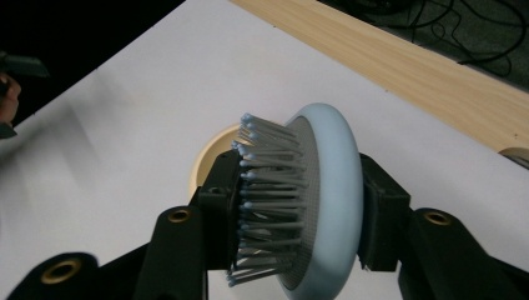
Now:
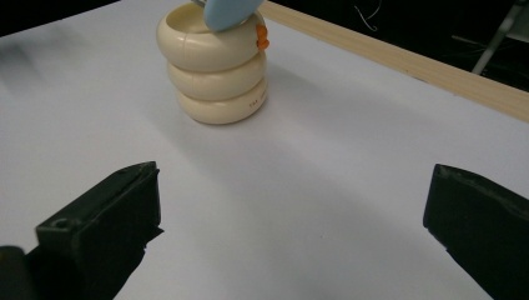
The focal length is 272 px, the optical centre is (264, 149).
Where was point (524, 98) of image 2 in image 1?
out of view
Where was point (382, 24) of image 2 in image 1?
out of view
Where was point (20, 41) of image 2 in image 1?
[72, 103]
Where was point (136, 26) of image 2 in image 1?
[174, 70]
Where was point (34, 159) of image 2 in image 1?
hidden
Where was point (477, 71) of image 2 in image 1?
out of view
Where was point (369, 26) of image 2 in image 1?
out of view
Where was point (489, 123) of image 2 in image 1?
out of view
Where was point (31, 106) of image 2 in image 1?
[94, 202]
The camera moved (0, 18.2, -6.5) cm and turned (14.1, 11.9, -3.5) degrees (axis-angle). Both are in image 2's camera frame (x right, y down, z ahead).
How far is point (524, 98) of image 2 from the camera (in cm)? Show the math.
Match in image 1: out of view, so can't triangulate
Depth by eye ≈ 33.5 cm
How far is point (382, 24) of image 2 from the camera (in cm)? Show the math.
Match in image 1: out of view, so can't triangulate
Depth by eye ≈ 153.9 cm
